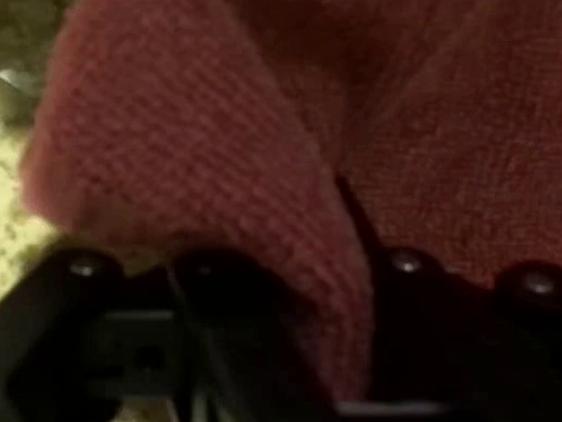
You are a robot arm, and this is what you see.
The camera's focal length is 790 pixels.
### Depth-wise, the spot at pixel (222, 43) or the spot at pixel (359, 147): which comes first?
The spot at pixel (222, 43).

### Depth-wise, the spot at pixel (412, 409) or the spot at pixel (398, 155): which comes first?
The spot at pixel (412, 409).

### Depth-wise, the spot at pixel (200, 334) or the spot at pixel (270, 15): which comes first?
The spot at pixel (200, 334).

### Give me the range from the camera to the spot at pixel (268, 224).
Roughly 12.4 cm.

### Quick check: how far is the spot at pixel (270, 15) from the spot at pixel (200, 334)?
Roughly 6.1 cm.

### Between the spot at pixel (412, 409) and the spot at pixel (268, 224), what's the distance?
Roughly 3.6 cm.

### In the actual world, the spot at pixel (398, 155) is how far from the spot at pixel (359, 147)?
Roughly 0.9 cm.

